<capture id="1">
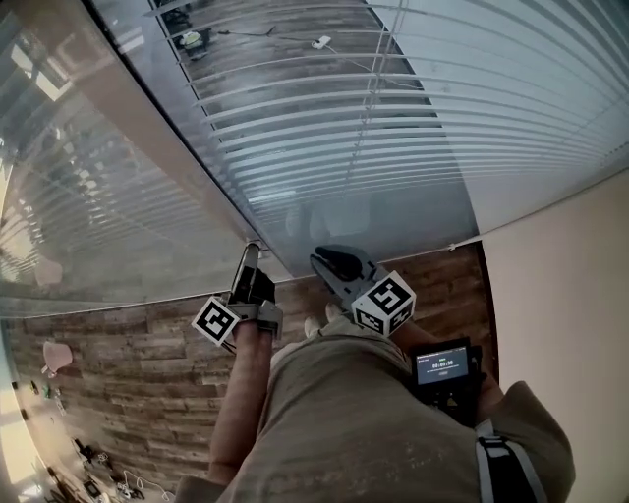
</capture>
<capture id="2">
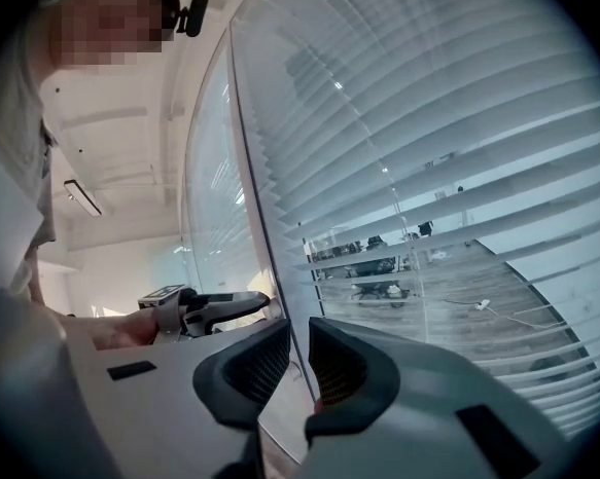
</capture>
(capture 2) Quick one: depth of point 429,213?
10.4 cm
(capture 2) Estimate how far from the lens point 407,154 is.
10.8 cm
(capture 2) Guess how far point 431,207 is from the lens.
10.2 cm
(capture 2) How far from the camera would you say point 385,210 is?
13.1 cm
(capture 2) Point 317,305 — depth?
20.8 cm
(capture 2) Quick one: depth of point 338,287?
18.3 cm
